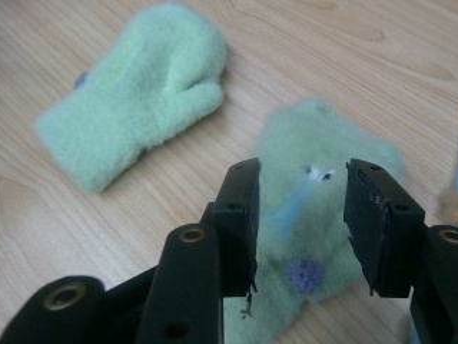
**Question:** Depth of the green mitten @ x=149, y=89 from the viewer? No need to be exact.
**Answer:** It's roughly 168 millimetres from the lens.

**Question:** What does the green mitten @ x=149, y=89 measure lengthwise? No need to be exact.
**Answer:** Best guess, 109 millimetres.

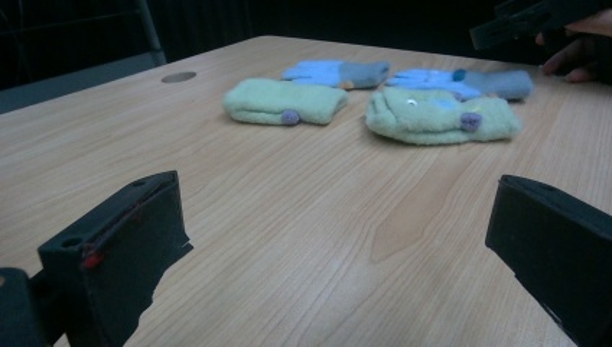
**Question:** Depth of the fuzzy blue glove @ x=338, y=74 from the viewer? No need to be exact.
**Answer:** It's roughly 371 millimetres from the lens.

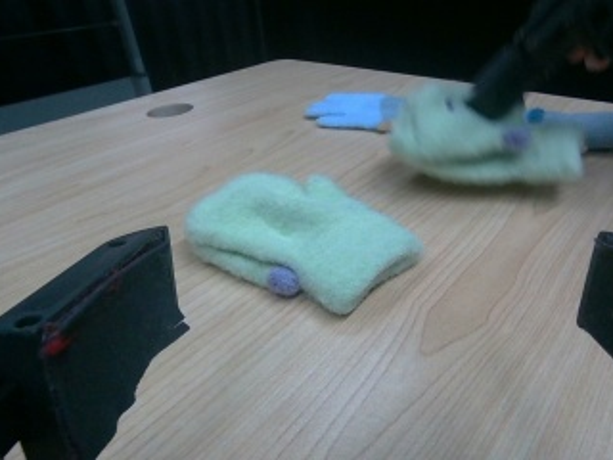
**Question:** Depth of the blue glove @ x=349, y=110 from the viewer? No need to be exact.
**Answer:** It's roughly 393 millimetres from the lens.

